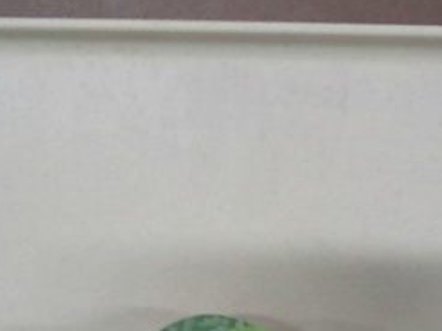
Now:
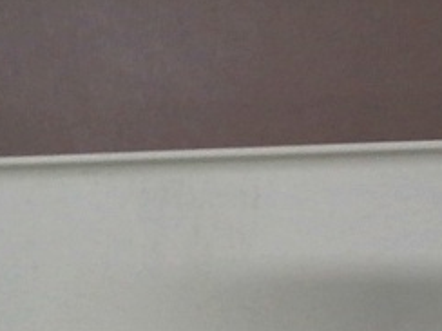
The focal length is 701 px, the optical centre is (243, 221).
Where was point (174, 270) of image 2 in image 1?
[230, 186]
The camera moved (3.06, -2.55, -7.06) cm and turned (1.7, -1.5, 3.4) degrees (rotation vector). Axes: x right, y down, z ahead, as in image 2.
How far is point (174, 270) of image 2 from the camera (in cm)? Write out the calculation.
Same point in image 1: (230, 186)
Lens distortion: small
With the camera's turn undone = (230, 186) rotated by (-1.7, 1.5, -3.4) degrees = (247, 207)
Disparity in x = 247 − 174 = 73 px
Pixels from centre = 247 − 243 = 4 px
Depth = (focal length × move right − pixels from centre × move ahead) / disparity = (701 × 3.06 − 4 × (-7.06)) / 73 = (2145.06 − (-28.24)) / 73 = 2173.3 / 73 = 29.8 cm
